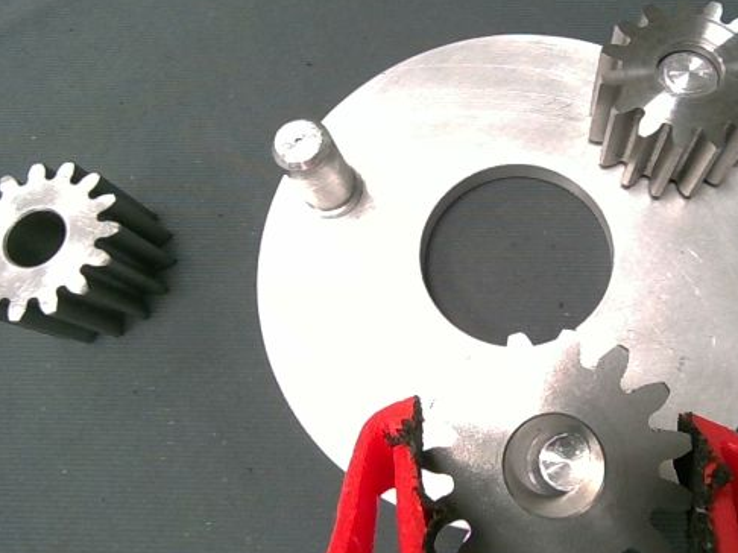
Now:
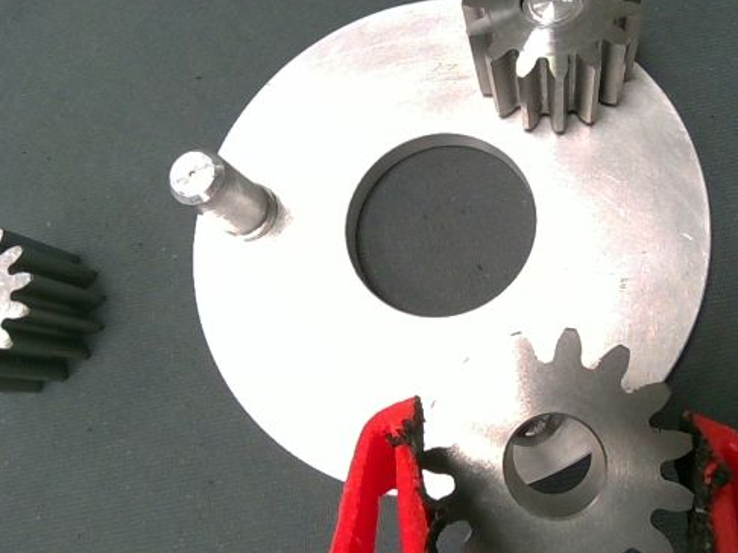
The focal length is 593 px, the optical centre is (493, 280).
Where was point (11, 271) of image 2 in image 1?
[100, 218]
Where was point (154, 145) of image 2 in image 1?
[251, 120]
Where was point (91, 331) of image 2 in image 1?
[155, 292]
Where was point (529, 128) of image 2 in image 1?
[626, 185]
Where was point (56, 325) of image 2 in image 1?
[127, 280]
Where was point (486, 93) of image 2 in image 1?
[595, 140]
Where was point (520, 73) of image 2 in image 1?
[641, 132]
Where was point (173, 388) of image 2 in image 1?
[228, 366]
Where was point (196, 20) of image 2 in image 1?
[316, 9]
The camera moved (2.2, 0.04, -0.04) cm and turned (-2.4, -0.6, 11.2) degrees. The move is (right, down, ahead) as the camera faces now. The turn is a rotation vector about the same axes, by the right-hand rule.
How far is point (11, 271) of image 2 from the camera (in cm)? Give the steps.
Match in image 1: (100, 218)
Lens distortion: too large to triangulate
Depth ≈ 14.2 cm
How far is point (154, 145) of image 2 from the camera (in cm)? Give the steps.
Match in image 1: (251, 120)
Lens distortion: small
Without the rotation = (251, 120) rotated by (2.4, 0.6, -11.2) degrees = (227, 144)
Parallax in x = 227 - 154 = 73 px
Pixels from centre = 227 - 493 = -266 px
Depth = (focal length × move right - pixels from centre × move ahead) / parallax = (593 × 2.2 - (-266) × (-0.04)) / 73 = (1304.6 - 10.64) / 73 = 1293.96 / 73 = 17.7 cm
